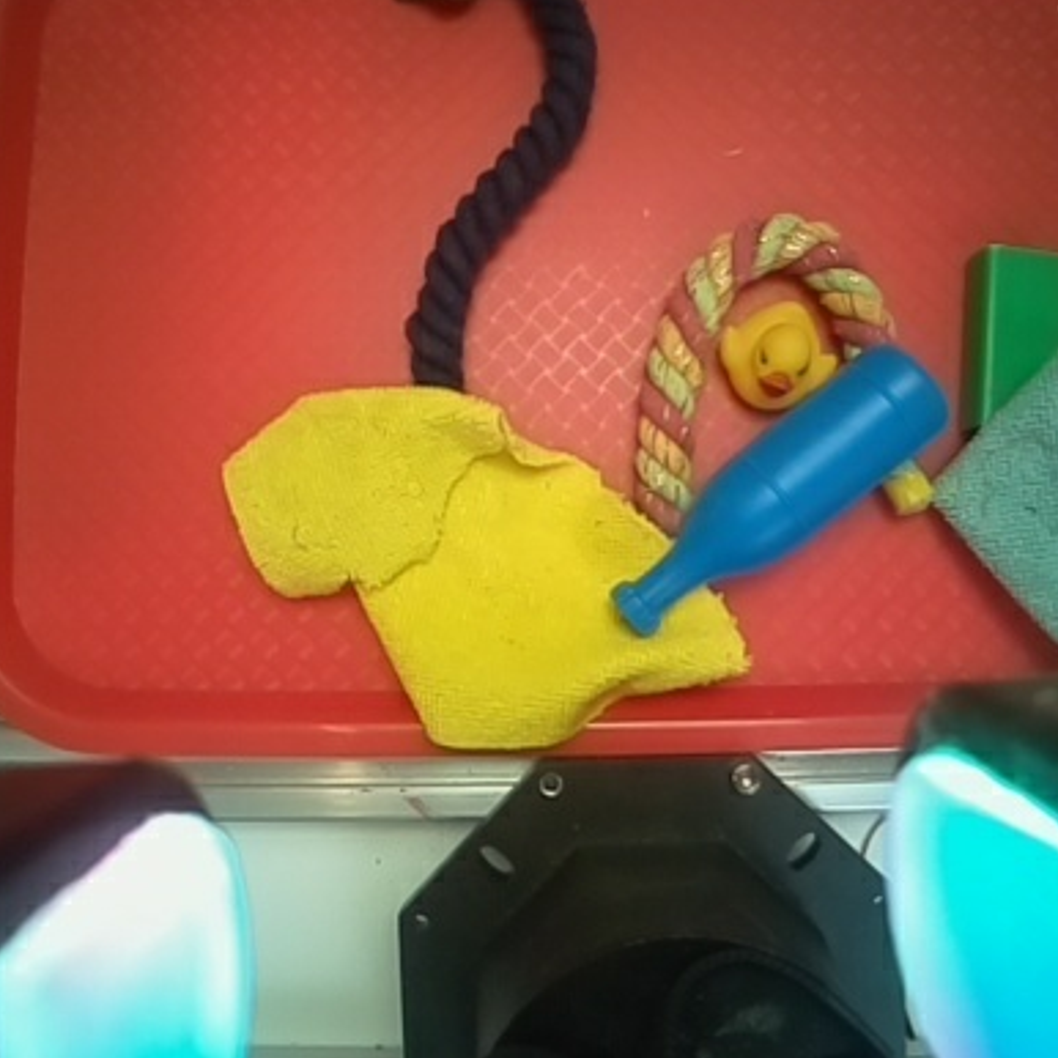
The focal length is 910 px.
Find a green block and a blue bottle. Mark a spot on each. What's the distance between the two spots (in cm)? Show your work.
Green block: at (1018, 289), depth: about 29.2 cm
Blue bottle: at (829, 453), depth: about 26.5 cm
Offset in the image plane: about 9.0 cm
Depth offset = 29.2 - 26.5 = 2.7 cm
Total distance = sqrt(offset in the image plane^2 + depth offset^2) = sqrt(9.0^2 + 2.7^2) = 9.4 cm
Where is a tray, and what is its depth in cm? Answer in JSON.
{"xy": [220, 143], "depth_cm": 30.5}
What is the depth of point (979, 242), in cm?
30.7
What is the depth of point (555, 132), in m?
0.299
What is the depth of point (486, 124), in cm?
30.7
